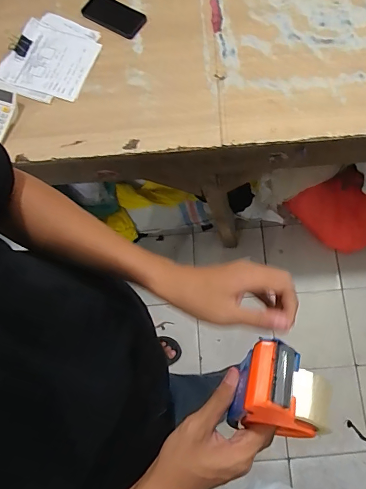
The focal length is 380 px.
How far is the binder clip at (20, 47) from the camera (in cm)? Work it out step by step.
Edges: (27, 37), (16, 54)
Real size: about 4.9 cm
Size in pixels = sqrt((27 - 16)^2 + (54 - 37)^2) = 20 px
Depth = focal length * real size / size in pixels = 380 * 4.9 / 20 = 93.1 cm
